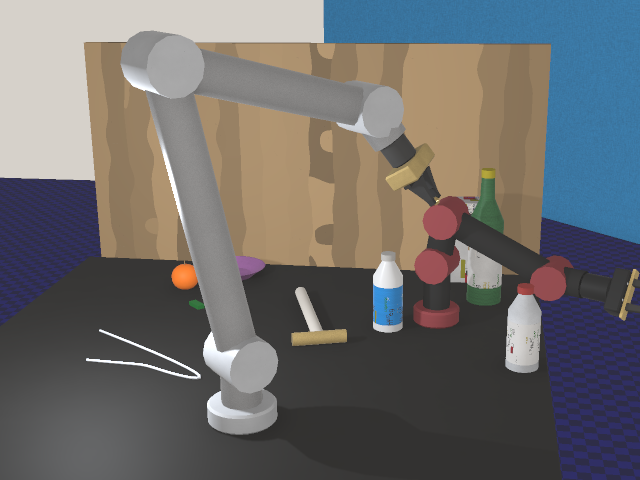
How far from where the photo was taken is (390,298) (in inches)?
78.28

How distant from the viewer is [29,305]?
86.17 inches

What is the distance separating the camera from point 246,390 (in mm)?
1582

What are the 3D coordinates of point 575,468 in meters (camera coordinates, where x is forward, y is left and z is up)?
(3.065, -0.808, -0.723)

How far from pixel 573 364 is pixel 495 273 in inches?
72.31

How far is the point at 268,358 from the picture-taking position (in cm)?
159.0

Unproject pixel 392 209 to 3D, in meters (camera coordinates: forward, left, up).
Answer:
(2.459, -0.184, 0.077)

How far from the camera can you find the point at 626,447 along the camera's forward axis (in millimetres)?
3187

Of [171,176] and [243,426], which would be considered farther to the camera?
[243,426]

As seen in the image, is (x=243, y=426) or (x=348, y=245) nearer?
(x=243, y=426)

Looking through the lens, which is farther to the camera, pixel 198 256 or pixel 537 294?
pixel 537 294

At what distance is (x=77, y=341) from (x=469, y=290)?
85.5 cm

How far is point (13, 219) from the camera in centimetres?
594.8

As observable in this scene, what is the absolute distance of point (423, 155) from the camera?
174.0 cm

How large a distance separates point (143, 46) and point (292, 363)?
73.6cm

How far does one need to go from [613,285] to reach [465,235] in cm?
30.5

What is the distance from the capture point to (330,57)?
7.785 ft

